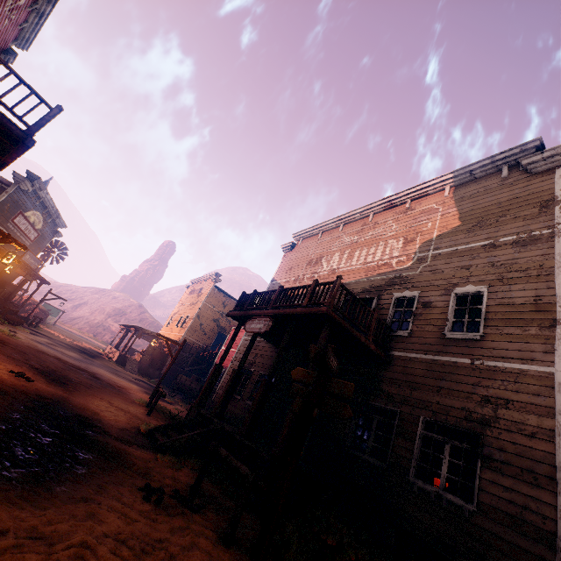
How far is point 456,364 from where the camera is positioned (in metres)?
7.51

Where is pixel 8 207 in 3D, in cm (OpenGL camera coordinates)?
(-1809, 486, -1864)

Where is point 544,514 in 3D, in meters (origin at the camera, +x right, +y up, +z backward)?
(4.73, -4.18, -5.02)

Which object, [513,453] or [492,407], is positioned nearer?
[513,453]

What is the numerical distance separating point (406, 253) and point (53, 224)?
96.1 ft

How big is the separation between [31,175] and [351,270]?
21974 mm

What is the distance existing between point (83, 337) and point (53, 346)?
35.1 metres

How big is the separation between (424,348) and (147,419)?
941cm

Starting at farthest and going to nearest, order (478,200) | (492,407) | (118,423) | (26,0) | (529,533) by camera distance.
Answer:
(26,0) > (478,200) > (118,423) > (492,407) > (529,533)

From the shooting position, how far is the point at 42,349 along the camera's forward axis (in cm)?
1409

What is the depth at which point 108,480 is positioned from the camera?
4.34 metres

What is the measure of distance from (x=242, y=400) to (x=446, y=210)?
39.9 ft

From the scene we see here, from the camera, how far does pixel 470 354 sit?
7.40 m

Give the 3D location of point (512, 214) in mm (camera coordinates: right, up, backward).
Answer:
(7303, 2085, -8836)

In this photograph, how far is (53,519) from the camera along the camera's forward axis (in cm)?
298

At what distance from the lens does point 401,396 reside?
8.10 meters

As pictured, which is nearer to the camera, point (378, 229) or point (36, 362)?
point (36, 362)

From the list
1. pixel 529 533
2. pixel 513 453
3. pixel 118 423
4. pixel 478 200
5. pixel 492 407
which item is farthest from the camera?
pixel 478 200

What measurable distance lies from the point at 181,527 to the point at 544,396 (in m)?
7.32

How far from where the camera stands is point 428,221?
1133cm

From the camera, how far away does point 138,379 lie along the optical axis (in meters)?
21.2

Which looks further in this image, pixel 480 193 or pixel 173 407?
pixel 173 407

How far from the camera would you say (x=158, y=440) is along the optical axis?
734 cm
